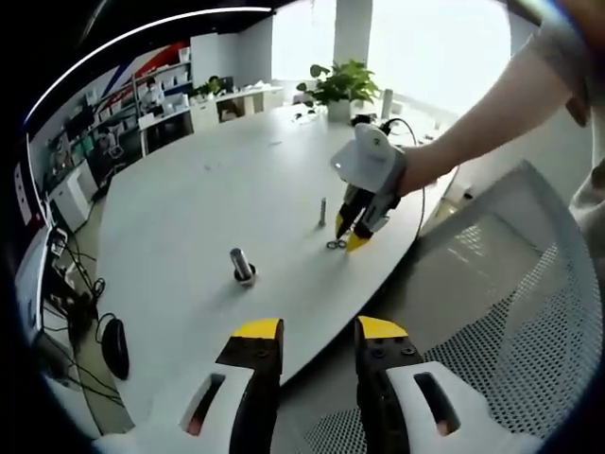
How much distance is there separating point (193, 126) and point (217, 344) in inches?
120.07

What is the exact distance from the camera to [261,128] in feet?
2.746

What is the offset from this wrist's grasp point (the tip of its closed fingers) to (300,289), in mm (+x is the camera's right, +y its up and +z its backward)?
(-21, -37, -160)

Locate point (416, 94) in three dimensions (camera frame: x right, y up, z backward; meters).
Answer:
(1.221, 1.665, -1.798)

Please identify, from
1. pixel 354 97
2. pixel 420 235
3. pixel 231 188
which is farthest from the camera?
pixel 354 97

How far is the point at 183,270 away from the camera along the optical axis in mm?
292

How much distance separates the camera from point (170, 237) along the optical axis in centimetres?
34.4

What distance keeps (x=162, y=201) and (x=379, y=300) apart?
579 mm

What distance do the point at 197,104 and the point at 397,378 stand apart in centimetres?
337.8

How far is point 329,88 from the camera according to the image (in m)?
0.788

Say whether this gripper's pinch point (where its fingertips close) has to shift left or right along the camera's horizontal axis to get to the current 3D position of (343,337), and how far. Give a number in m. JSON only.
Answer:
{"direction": "right", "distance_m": 0.039}

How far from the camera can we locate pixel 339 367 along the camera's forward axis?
211mm

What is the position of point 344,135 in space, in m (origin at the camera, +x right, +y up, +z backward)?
(0.117, 0.395, -0.764)

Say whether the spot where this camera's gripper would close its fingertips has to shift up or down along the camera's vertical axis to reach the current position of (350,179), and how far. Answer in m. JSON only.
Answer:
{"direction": "up", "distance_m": 0.111}

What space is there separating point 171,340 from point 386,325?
0.298 m

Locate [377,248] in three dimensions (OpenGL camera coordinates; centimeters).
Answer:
(10.9, -3.2, -34.5)

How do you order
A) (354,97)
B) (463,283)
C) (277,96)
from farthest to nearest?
(277,96) > (354,97) > (463,283)

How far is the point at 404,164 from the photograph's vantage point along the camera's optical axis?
0.231 metres

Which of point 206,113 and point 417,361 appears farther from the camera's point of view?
point 206,113

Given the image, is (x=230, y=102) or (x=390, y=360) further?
(x=230, y=102)

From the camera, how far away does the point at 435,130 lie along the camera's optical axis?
1.067 meters

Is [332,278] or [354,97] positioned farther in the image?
[354,97]

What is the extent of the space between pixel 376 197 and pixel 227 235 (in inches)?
10.83

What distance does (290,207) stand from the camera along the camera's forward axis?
417 mm

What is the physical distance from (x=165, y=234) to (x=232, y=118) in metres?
3.983

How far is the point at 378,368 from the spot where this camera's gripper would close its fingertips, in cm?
6.8

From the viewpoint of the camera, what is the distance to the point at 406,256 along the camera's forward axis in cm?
33.5
